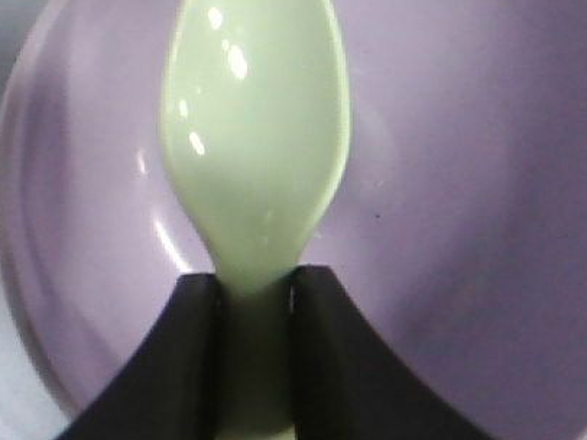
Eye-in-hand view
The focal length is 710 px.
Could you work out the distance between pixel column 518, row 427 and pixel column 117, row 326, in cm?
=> 8.9 cm.
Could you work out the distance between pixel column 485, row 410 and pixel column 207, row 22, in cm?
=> 10.8 cm.
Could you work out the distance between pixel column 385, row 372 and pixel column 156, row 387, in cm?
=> 2.7 cm.
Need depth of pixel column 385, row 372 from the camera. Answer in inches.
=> 3.5 in.
